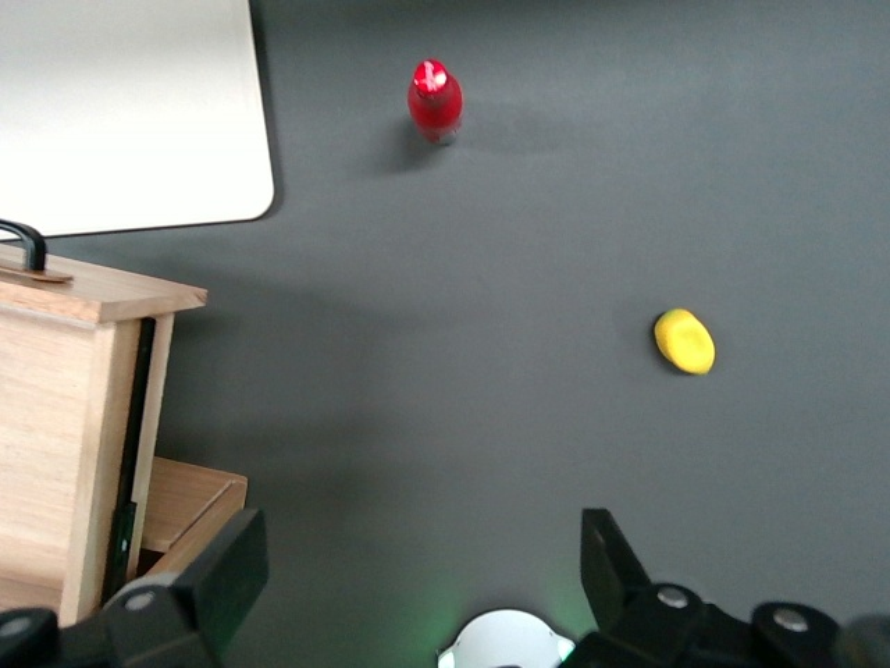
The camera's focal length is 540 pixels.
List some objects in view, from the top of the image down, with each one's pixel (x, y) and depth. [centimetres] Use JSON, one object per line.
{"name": "red bottle", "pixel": [434, 95], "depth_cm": 43.5}
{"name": "white board", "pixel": [116, 114], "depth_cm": 60.9}
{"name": "yellow oval object", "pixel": [680, 336], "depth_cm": 61.3}
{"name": "wooden box", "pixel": [84, 359], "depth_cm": 44.3}
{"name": "wooden box", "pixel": [188, 505], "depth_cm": 60.5}

